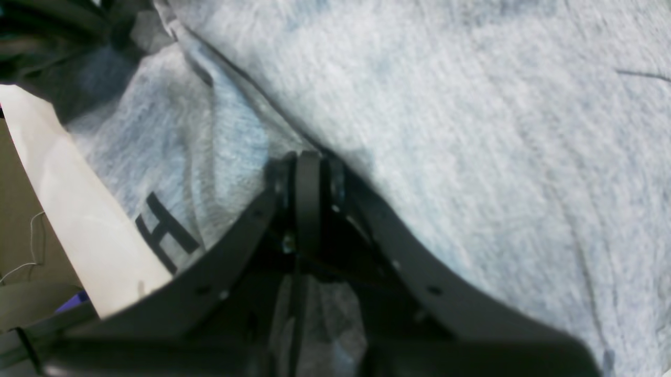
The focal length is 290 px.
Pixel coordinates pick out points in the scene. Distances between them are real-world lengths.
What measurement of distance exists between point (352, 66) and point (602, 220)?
0.470 feet

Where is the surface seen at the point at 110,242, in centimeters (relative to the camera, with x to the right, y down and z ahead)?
(-11.2, 2.7, 14.3)

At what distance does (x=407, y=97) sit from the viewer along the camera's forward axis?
0.476ft

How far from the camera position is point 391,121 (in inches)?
5.71

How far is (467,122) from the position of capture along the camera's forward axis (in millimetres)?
144

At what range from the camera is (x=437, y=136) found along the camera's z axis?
14.5 centimetres

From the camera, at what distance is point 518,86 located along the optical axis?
5.60 inches

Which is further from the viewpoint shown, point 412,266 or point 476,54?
point 476,54

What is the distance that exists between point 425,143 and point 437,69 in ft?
0.12

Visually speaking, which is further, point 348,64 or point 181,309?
point 348,64

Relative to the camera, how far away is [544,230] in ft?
0.46

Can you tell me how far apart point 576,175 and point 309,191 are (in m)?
0.13

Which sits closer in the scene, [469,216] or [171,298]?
[171,298]

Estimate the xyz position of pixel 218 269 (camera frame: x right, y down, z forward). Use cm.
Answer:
(-3.3, 2.3, 8.1)

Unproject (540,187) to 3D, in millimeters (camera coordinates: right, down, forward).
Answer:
(100, -1, 140)

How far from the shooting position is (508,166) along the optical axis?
0.465ft

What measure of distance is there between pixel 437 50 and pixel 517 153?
6.5 cm

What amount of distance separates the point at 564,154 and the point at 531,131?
19mm

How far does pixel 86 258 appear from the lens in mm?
147

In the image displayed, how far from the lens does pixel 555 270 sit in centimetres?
14.0
